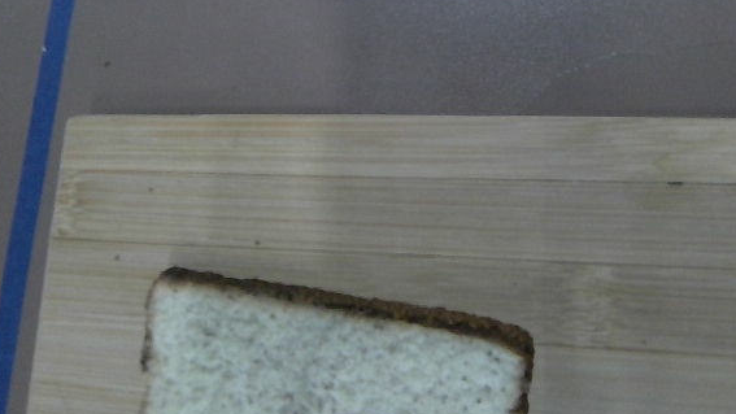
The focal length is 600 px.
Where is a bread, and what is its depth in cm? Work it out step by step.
Location: (255, 364)
Endpoints: (143, 358), (526, 392)
Apparent size = sqrt((526 - 143)^2 + (392 - 358)^2) = 385 px
Real size ≈ 11.0 cm
Depth = focal length * real size / apparent size = 600 * 11.0 / 385 = 17.1 cm
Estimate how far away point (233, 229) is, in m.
0.189
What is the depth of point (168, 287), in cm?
17.8
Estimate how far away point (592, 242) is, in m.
0.170
